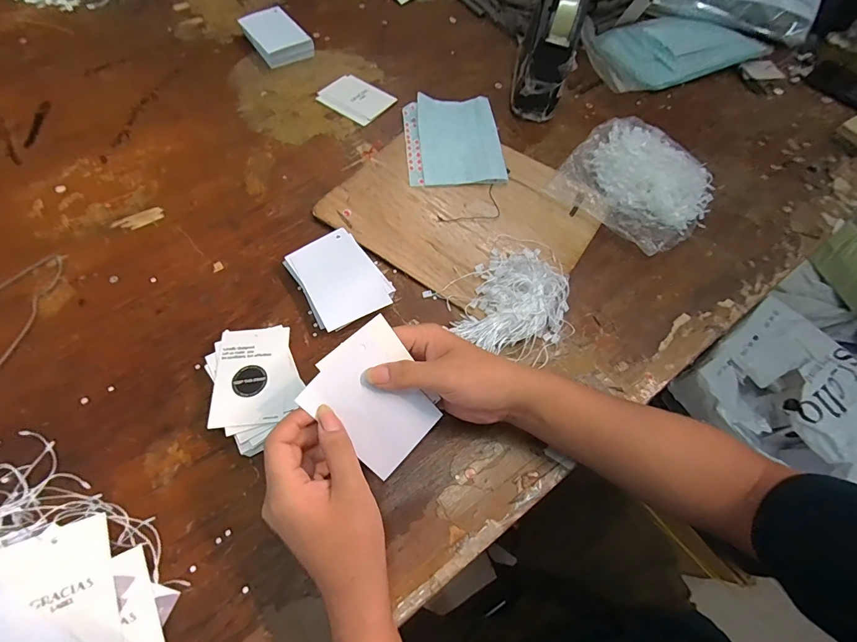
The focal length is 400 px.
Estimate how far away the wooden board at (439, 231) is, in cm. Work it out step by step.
Edges: (377, 151), (570, 271)
Real size ≈ 27.5 cm
Size in pixels = √((570 - 377)² + (271 - 151)²) = 227 px
Depth = focal length · real size / size in pixels = 400 · 27.5 / 227 = 48.5 cm
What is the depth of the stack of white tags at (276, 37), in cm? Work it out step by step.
Edges: (259, 10), (297, 62)
Real size ≈ 9.6 cm
Size in pixels = √((297 - 259)² + (62 - 10)²) = 64 px
Depth = focal length · real size / size in pixels = 400 · 9.6 / 64 = 60.0 cm
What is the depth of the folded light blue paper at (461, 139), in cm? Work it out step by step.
Edges: (405, 140), (500, 141)
Real size ≈ 12.7 cm
Size in pixels = √((500 - 405)² + (141 - 140)²) = 95 px
Depth = focal length · real size / size in pixels = 400 · 12.7 / 95 = 53.5 cm
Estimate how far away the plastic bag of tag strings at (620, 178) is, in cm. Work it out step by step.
Edges: (576, 147), (699, 223)
Real size ≈ 18.3 cm
Size in pixels = √((699 - 576)² + (223 - 147)²) = 145 px
Depth = focal length · real size / size in pixels = 400 · 18.3 / 145 = 50.5 cm
